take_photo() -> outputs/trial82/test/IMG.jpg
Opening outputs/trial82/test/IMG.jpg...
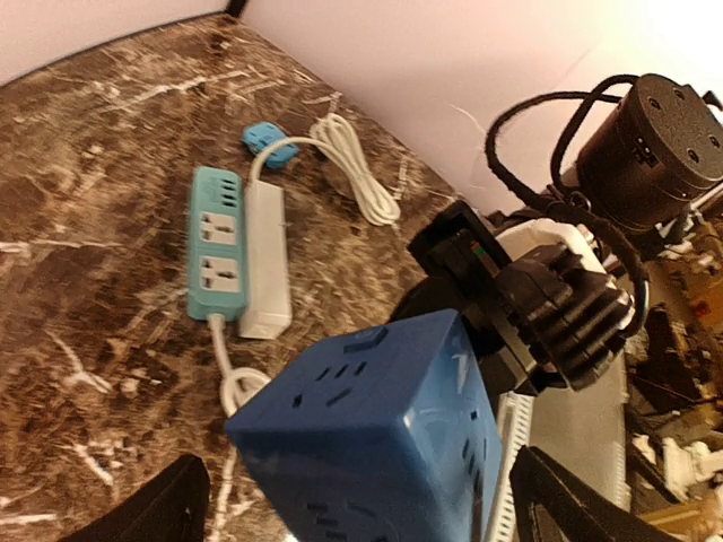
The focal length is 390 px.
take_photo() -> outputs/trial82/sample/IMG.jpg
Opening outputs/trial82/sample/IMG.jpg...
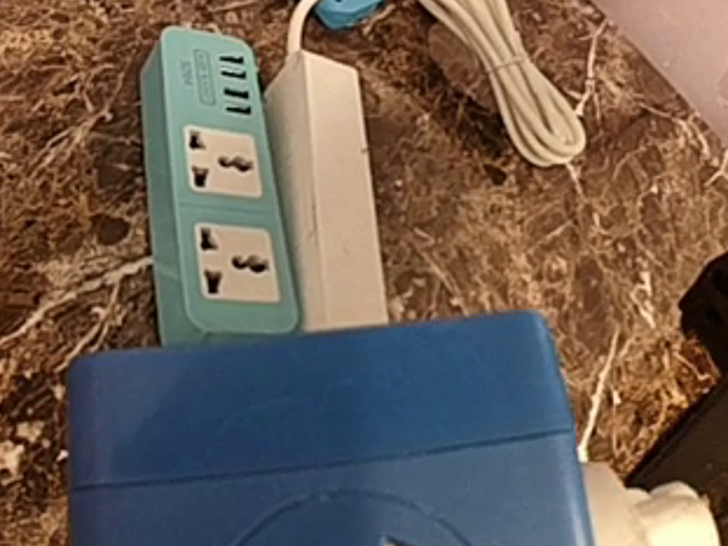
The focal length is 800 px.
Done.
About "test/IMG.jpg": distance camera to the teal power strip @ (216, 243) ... 13.4 in
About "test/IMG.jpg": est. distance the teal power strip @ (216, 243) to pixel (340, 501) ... 11.5 in
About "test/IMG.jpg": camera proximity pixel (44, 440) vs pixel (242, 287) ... pixel (44, 440)
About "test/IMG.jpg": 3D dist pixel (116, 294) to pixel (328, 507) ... 11.3 in
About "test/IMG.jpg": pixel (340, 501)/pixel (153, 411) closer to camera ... pixel (340, 501)
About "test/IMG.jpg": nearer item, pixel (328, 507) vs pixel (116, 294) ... pixel (328, 507)
